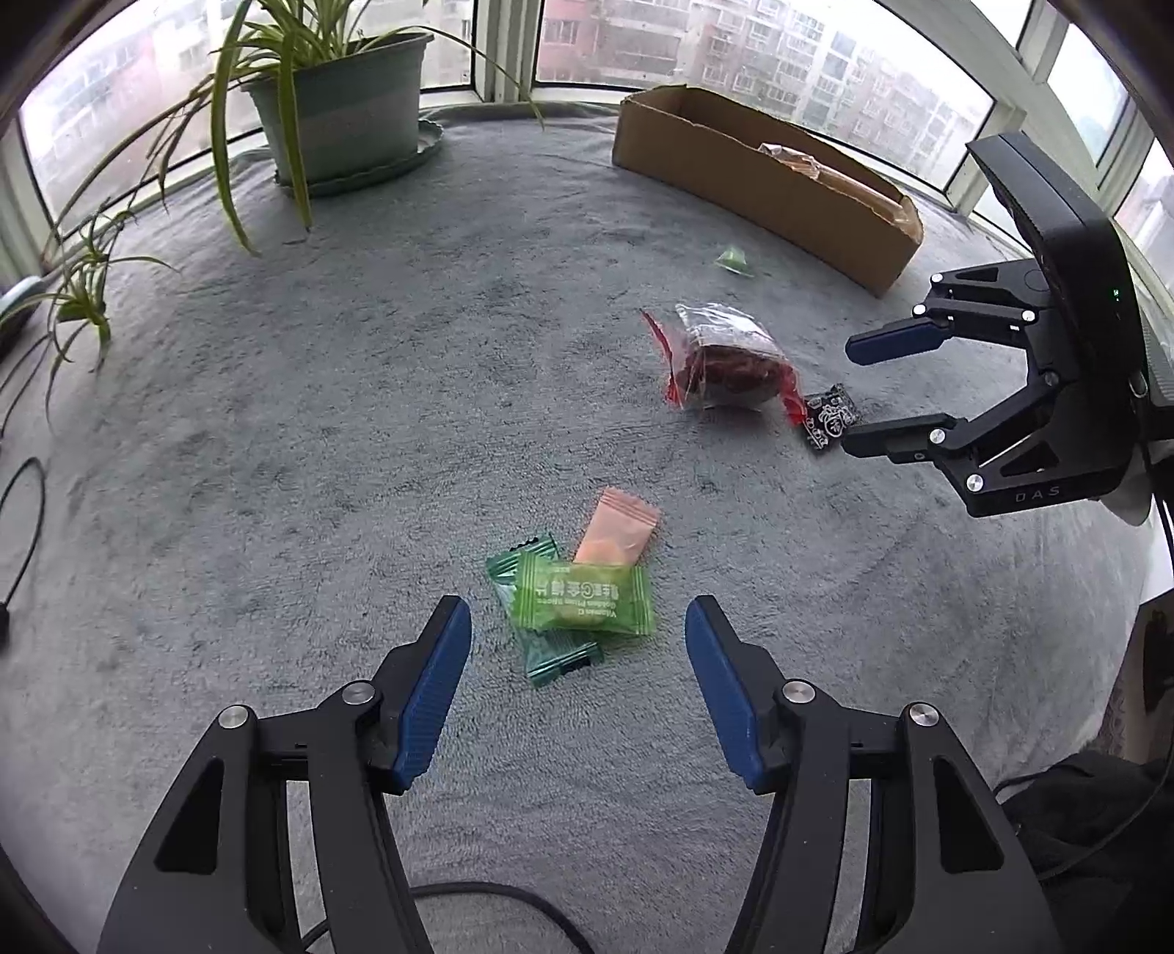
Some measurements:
<question>To put the plant pot at (365, 133) at the image centre by sliding the object itself, should it move left or right?</question>
<answer>Right</answer>
<question>Hit the plant pot at (365, 133) from its right side, as seen in the image: would it move toward the picture's middle?</question>
<answer>No</answer>
